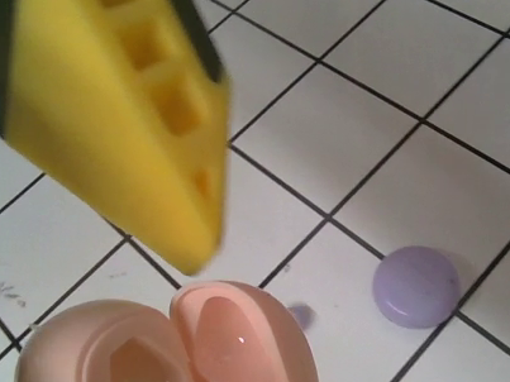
What's the z-distance of the lilac round disc case at (416, 286) from the camera in millimetres? Digits only. 282
Measure the width of the lilac round disc case at (416, 286) from the image. (in millimetres) Digits only. 49
